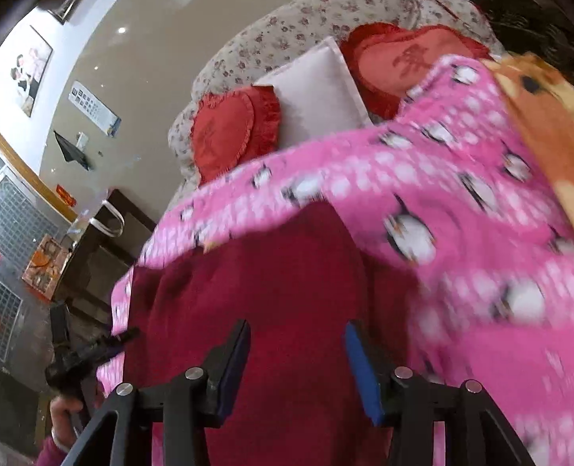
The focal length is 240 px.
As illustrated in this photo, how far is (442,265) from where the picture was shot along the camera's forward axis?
14.9 cm

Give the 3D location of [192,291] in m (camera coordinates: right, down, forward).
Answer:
(-0.108, 0.065, 0.259)

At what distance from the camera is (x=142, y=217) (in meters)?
1.75

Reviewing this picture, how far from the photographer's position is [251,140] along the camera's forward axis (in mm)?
609

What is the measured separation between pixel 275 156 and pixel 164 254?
259mm

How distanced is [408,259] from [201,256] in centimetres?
23.0

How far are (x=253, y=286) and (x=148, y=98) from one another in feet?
4.56

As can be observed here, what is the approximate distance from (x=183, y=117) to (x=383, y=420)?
1090mm

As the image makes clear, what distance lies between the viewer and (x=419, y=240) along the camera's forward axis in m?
0.17

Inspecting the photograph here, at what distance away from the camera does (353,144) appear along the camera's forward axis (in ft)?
0.90

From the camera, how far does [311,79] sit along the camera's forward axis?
0.57m

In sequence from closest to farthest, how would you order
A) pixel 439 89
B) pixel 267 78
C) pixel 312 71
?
pixel 439 89 → pixel 312 71 → pixel 267 78

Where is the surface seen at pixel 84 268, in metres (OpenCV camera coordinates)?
(-1.410, 0.186, 1.255)

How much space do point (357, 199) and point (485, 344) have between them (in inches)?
6.15

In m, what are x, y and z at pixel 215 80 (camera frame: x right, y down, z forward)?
(-0.259, -0.563, 0.739)

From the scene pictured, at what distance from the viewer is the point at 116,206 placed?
4.966ft

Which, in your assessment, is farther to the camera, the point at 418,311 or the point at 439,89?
the point at 439,89

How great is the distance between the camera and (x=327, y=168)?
0.851 ft

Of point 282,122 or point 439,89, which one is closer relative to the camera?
point 439,89

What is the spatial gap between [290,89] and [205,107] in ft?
1.06

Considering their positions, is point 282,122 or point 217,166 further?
point 217,166

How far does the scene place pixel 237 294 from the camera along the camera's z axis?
0.21 meters

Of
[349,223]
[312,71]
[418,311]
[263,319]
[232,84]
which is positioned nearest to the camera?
[418,311]
